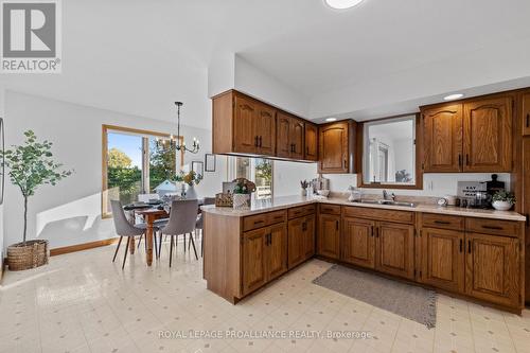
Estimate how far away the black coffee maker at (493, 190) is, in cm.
251.6
